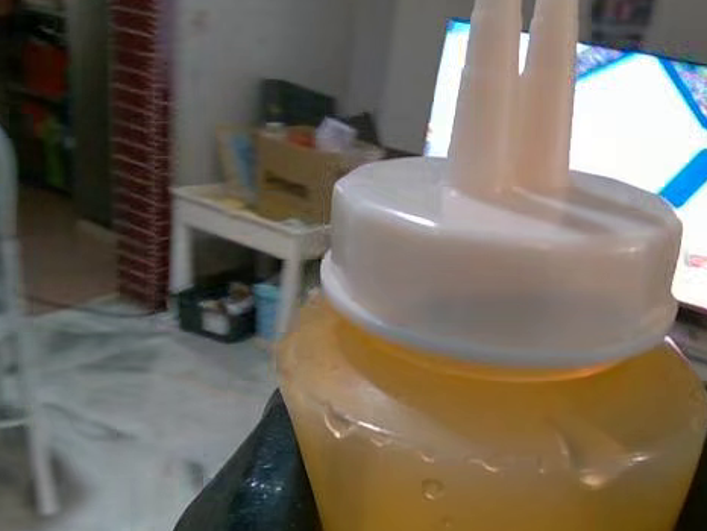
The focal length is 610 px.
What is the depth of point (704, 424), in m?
0.06
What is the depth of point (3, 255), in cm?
101.2
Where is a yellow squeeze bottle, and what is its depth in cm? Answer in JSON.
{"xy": [501, 416], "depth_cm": 5.9}
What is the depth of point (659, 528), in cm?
6.2
